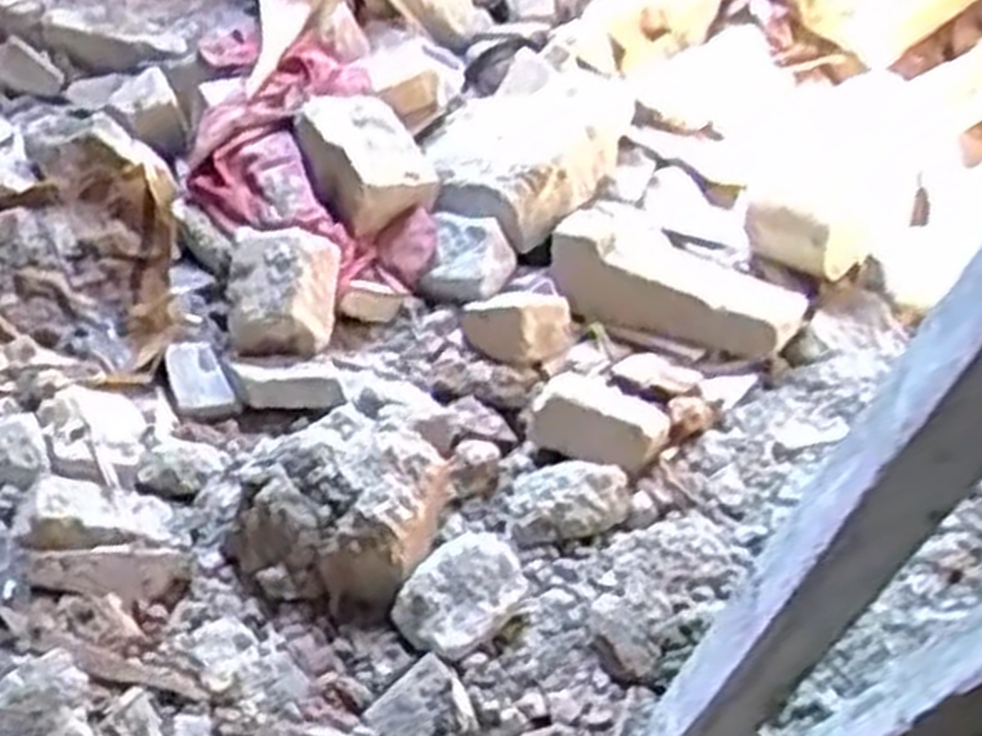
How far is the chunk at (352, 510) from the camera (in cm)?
101.5
